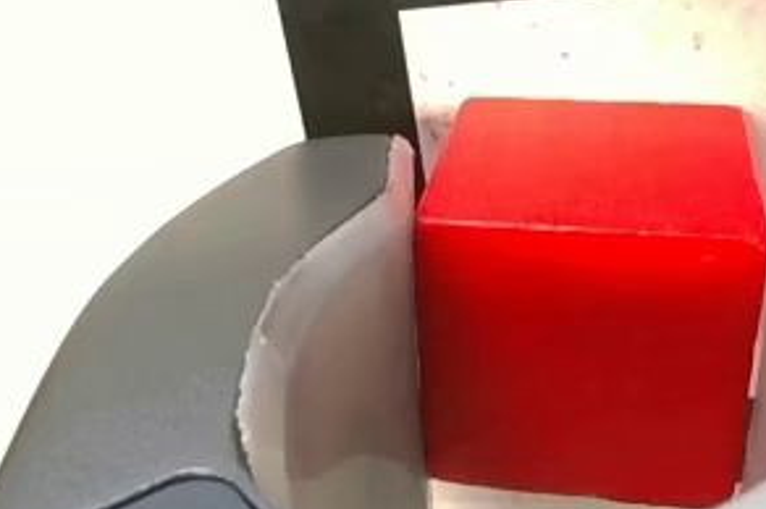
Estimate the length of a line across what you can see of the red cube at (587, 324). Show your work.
Real size ≈ 5.4 cm
Opposite edges: (581, 493), (597, 103)
Size in the image = √((597 - 581)² + (493 - 103)²) = 390 px
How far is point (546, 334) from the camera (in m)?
0.118
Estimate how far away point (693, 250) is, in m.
0.110
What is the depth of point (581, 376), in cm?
11.9
